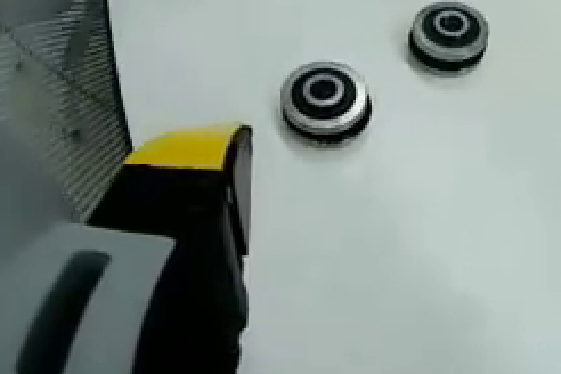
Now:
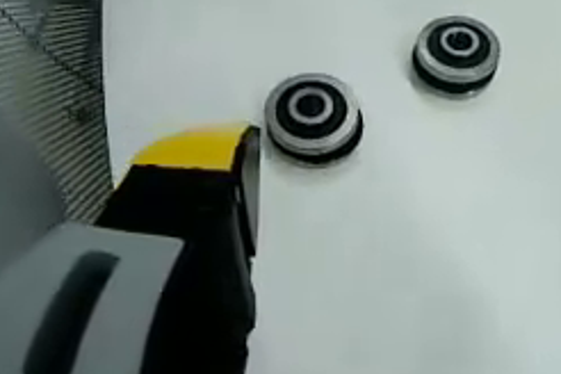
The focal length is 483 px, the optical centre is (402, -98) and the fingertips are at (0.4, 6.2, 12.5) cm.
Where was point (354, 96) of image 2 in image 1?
[362, 80]
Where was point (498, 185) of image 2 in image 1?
[496, 152]
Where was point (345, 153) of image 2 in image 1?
[356, 132]
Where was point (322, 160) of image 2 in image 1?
[334, 139]
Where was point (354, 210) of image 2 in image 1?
[358, 193]
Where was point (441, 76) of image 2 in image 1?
[436, 55]
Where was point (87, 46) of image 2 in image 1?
[83, 57]
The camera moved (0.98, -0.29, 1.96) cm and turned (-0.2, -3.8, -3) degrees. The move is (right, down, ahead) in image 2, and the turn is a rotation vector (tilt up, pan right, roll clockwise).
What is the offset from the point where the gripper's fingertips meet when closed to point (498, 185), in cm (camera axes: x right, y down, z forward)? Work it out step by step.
Same point in image 1: (496, 152)
Lens distortion: too large to triangulate
Depth by eye ≈ 17.9 cm
Right of the camera ≈ 4.1 cm
Down from the camera ≈ 12.2 cm
From the fingertips = (right, down, depth) - fingertips = (4.1, 12.2, 17.9) - (0.4, 6.2, 12.5) = (3.7, 6.0, 5.4) cm
If I closed now, would that point be between the fingertips? no
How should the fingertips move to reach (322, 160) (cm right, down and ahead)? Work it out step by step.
Same point in image 1: (334, 139)
Lens distortion: large, but it mostly cancels out here
Without the rotation = (334, 139) rotated by (0.2, 3.8, 3) degrees = (354, 132)
Disparity in x = 354 - 322 = 32 px
Pixels from centre = 354 - 402 = -48 px
Depth = (focal length * move right - pixels from centre * move ahead) / disparity = (483 * 0.98 - (-48) * 1.96) / 32 = (473.34 - (-94.08)) / 32 = 567.42 / 32 = 17.7 cm
Right of the camera ≈ -3.3 cm
Down from the camera ≈ 10.6 cm
From the fingertips = (right, down, depth) - fingertips = (-3.3, 10.6, 17.7) - (0.4, 6.2, 12.5) = (-3.7, 4.4, 5.2) cm
If I closed now, would that point be between the fingertips? no
